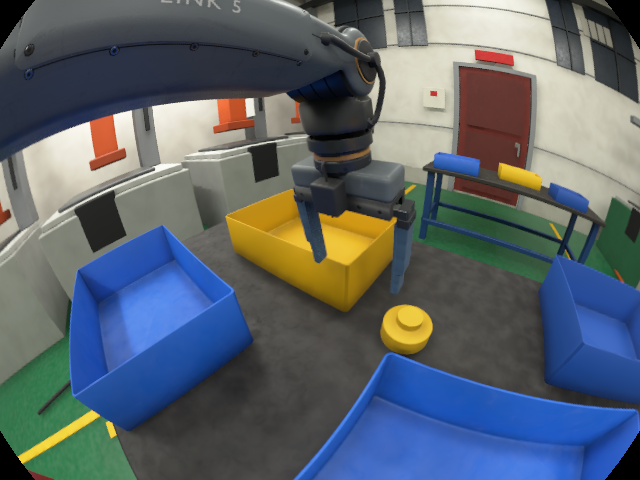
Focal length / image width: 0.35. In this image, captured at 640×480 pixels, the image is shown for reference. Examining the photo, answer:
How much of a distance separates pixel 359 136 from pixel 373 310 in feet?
1.248

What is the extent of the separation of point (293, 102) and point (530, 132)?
194.40 inches

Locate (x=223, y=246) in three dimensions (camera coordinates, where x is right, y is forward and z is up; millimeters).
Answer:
(-340, 742, -23)

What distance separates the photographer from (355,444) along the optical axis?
0.733 ft

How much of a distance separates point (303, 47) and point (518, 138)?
4459 millimetres

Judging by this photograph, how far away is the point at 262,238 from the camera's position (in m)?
0.548

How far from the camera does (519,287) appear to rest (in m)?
0.455

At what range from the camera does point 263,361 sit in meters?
0.364

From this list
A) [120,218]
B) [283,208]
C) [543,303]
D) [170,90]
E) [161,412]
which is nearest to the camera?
[170,90]

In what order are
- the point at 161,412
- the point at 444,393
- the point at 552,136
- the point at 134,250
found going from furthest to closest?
the point at 552,136, the point at 134,250, the point at 161,412, the point at 444,393

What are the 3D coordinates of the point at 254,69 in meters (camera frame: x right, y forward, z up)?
(-0.035, 0.092, 0.091)

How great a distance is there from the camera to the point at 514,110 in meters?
2.273

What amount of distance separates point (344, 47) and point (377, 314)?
0.462 meters

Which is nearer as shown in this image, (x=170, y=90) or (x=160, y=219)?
(x=170, y=90)

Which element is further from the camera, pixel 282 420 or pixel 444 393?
pixel 282 420

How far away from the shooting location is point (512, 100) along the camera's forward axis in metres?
2.212

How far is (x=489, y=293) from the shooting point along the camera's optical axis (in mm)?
460

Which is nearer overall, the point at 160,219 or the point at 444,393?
the point at 444,393

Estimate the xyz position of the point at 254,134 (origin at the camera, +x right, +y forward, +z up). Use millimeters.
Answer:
(-1022, 3139, 1646)

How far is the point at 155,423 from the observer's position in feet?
0.716

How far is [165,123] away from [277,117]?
244.7 cm

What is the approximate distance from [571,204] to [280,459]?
7.955 feet

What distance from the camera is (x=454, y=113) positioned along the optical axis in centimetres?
304.4
